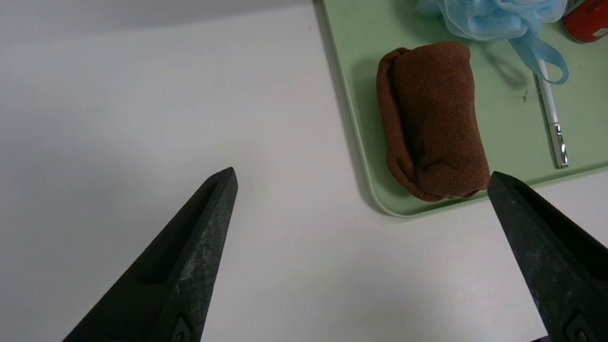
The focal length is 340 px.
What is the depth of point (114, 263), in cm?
27.2
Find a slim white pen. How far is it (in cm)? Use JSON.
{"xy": [544, 85], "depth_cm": 35.1}
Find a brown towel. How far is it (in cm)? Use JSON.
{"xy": [437, 163], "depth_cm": 26.9}
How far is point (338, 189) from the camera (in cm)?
30.9
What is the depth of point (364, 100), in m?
0.322
